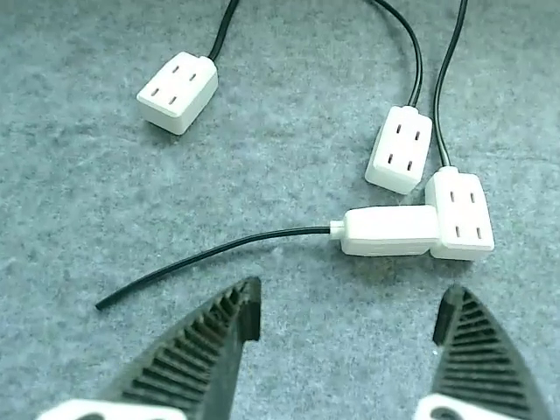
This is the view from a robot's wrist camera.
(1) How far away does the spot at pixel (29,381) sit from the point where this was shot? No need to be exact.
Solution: approximately 0.20 m
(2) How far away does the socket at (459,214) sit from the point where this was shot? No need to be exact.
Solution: approximately 0.22 m
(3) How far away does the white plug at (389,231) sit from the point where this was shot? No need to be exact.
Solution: approximately 0.21 m
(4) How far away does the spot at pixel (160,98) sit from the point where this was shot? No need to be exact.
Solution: approximately 0.23 m
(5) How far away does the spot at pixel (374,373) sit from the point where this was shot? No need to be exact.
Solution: approximately 0.21 m
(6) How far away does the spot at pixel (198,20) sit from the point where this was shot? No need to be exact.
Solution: approximately 0.28 m
